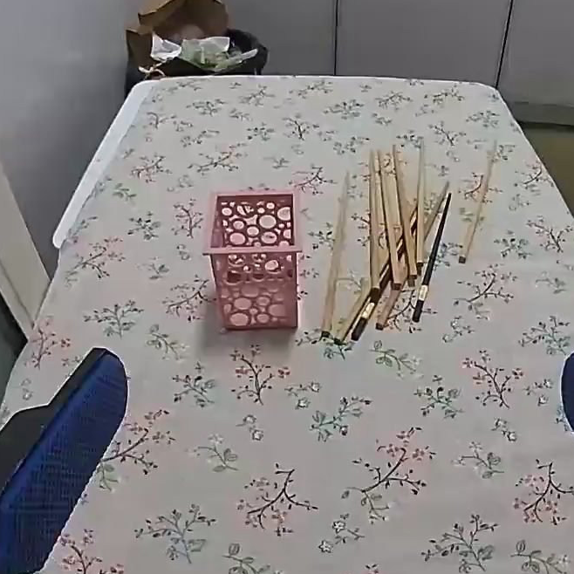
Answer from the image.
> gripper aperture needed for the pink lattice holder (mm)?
69
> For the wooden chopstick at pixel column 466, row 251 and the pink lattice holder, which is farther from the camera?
wooden chopstick
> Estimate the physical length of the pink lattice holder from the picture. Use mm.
122
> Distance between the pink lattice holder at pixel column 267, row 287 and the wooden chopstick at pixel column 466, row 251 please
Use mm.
227
